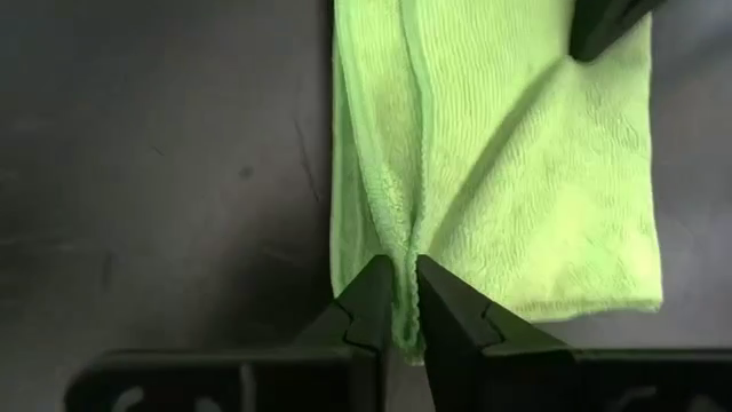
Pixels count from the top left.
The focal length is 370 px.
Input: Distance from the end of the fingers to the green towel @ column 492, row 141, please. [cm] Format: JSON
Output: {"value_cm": 10.0}
